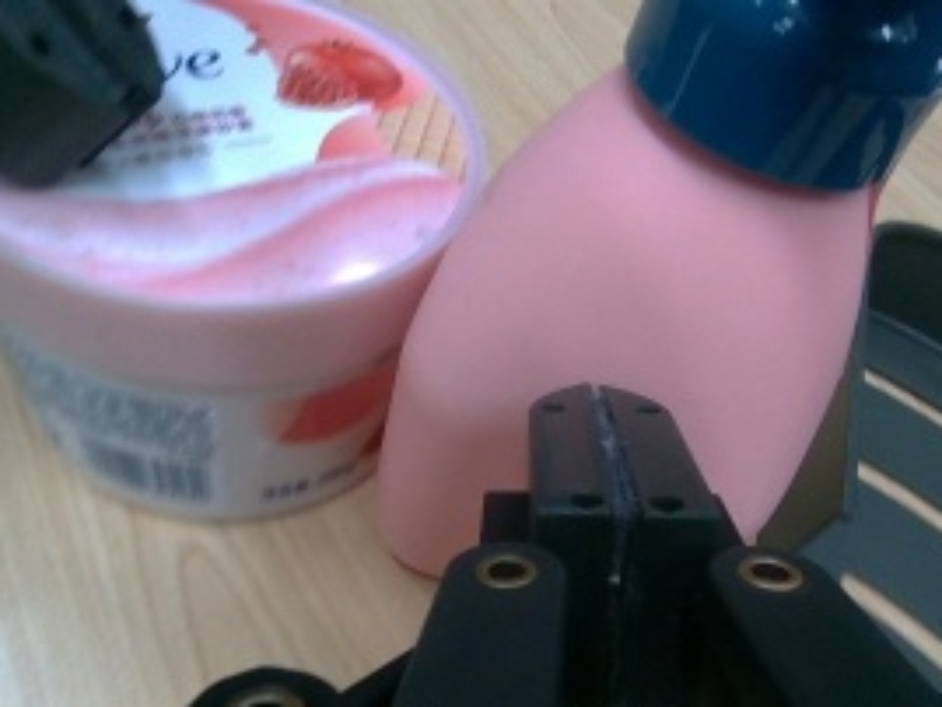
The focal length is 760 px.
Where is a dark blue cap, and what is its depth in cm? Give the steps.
Position in the image: (789, 68)
Edges: (642, 96), (940, 96)
Size in the image = 940 − 642 = 298 px
Actual size ≈ 3.2 cm
Distance = focal length × actual size / size in the image = 760 × 3.2 / 298 = 8.2 cm
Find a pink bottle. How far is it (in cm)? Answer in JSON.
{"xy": [632, 299], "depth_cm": 9.6}
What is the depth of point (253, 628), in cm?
15.5
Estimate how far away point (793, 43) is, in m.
0.079
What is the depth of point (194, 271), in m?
0.115
